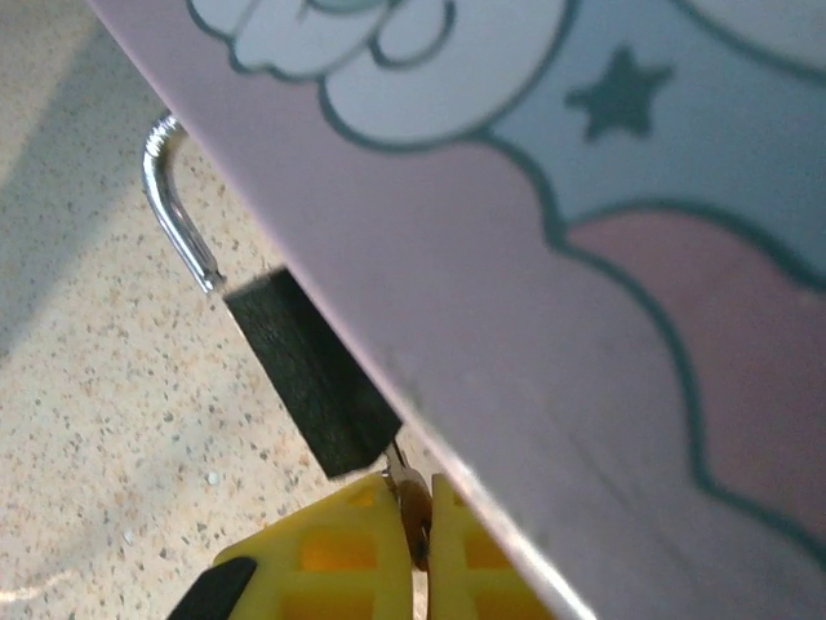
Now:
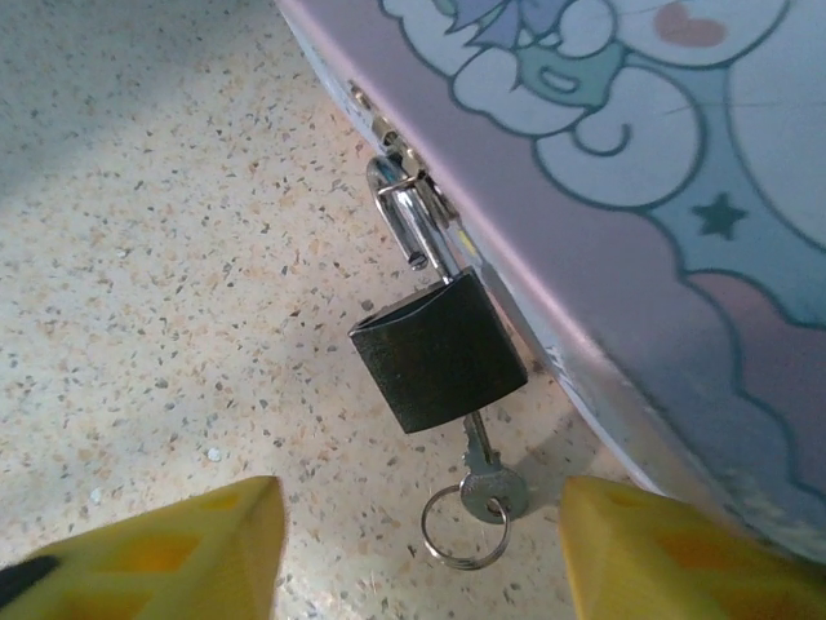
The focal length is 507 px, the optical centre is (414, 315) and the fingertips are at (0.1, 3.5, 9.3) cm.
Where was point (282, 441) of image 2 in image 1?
[266, 452]
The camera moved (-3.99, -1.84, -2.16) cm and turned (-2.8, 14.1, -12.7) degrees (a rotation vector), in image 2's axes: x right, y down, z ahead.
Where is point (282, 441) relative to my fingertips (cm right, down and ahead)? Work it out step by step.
Same point in image 1: (266, 452)
Lens distortion: small
Corrected for the turn = (266, 452) rotated by (2.8, -14.1, 12.7) degrees = (92, 386)
Shift in x = 92 - 282 = -190 px
Pixels from centre = 92 - 414 = -322 px
Depth = (focal length · move right - pixels from centre · move ahead) / shift = (507 · (-3.99) - (-322) · (-2.16)) / (-190) = (-2022.93 - 695.52) / (-190) = -2718.45 / (-190) = 14.3 cm
Right of the camera = (x - centre x) · depth / focal length = (282 - 414) · 14.3 / 507 = -3.7 cm
Down from the camera = (y - centre y) · depth / focal length = (441 - 315) · 14.3 / 507 = 3.6 cm
From the fingertips = (right, down, depth) - fingertips = (-3.7, 3.6, 14.3) - (0.1, 3.5, 9.3) = (-3.8, 0.1, 5.0) cm
Between the fingers? no
